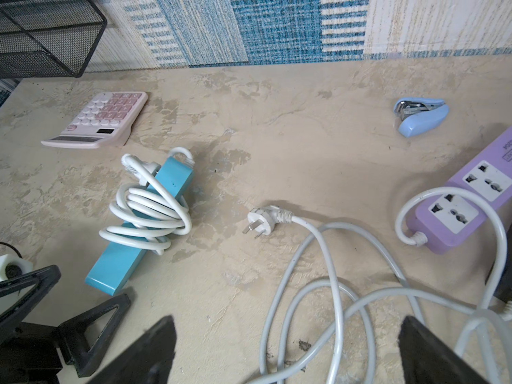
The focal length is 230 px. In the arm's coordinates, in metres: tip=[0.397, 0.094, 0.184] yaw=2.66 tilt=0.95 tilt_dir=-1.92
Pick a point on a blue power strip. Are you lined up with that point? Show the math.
Blue power strip: pixel (119, 259)
Spot straight below the gripper: (317, 332)
Gap right in the image ≈ -0.215 m
Gap up in the image ≈ 0.065 m
Image right, in the arm's axes = (cos(yaw), sin(yaw)) = (cos(2.66), sin(2.66)) = (-0.886, 0.463)
Image up, in the arm's axes = (-sin(yaw), cos(yaw)) = (-0.463, -0.886)
Move = gap right × image right + gap up × image up = -0.215 × (-0.886, 0.463) + 0.065 × (-0.463, -0.886) = (0.160, -0.157) m
Target = tip + move = (0.397, 0.094) + (0.160, -0.157) = (0.557, -0.063) m
Distance to move = √(0.160² + (-0.157)²) = 0.224 m
Lined up (within 0.02 m)? 0.224 ≥ 0.02, so no
